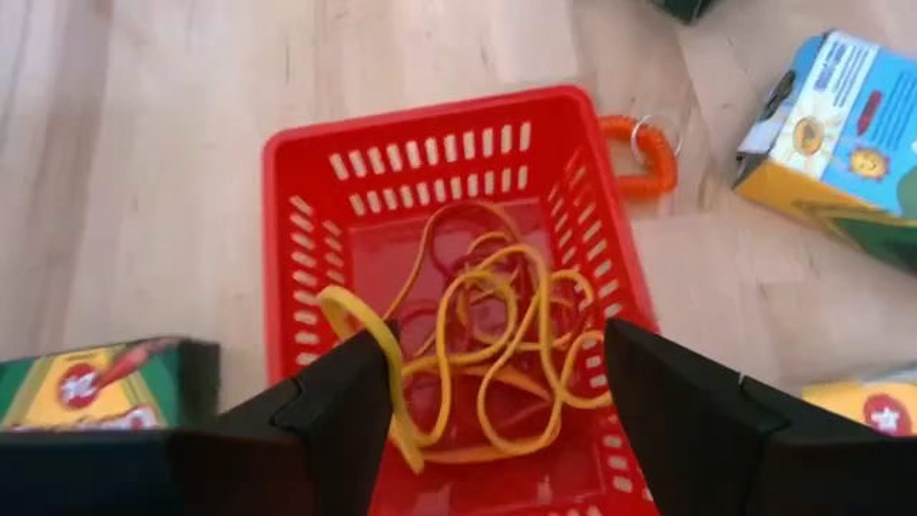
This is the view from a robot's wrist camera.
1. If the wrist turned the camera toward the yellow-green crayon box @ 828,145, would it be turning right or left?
Right
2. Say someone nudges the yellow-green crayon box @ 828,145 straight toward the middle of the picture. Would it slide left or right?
Left
